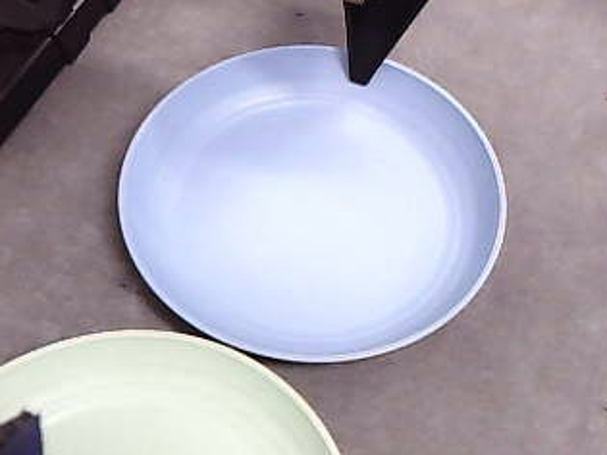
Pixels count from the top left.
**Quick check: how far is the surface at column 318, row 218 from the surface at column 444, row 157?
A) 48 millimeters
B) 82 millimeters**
B)

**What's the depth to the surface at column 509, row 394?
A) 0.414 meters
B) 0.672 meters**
A)

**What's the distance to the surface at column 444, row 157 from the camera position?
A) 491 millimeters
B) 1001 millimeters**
A)

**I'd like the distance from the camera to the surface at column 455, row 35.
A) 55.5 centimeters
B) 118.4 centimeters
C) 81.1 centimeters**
A)

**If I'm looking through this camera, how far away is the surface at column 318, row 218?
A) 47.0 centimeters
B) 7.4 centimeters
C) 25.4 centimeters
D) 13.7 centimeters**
A)

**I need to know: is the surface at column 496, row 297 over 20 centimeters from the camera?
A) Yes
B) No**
A)

